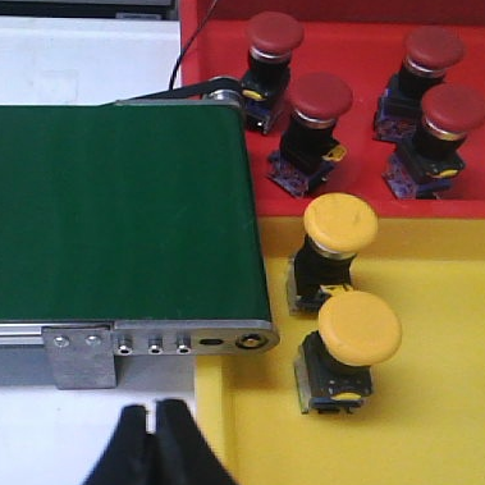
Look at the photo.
Ignore everything else; how wide is the round red push button located at (435, 47) (mm)? -> 36
For this image, determine the depth of the yellow button located at (358, 326). Measure in mm. -> 289
For a 80 millimeters opening, is the yellow button located at (358, 326) narrow enough? -> yes
